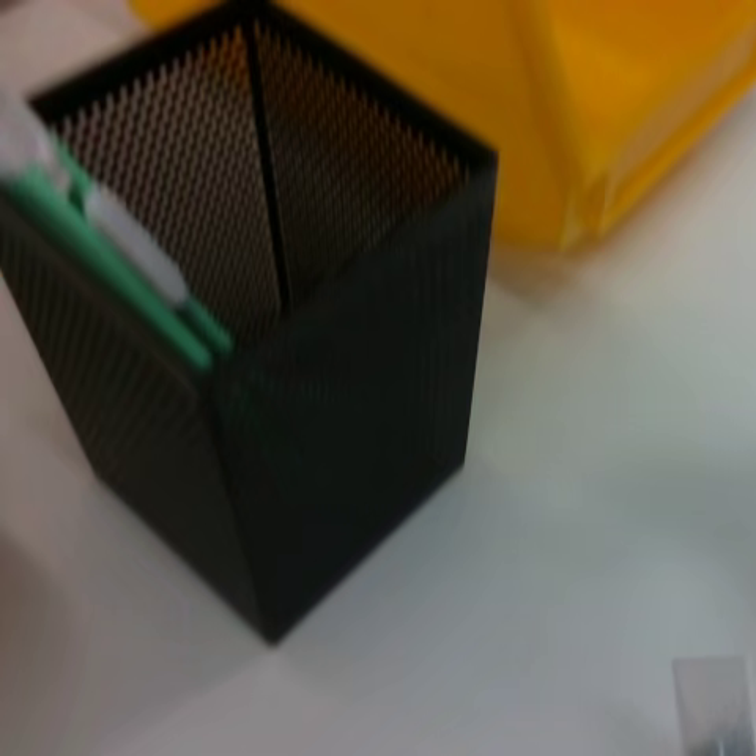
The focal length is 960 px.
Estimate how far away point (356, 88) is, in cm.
19.8
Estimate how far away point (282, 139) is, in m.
0.228
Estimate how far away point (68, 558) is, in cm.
24.3
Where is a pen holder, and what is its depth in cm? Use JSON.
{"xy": [301, 396], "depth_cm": 17.2}
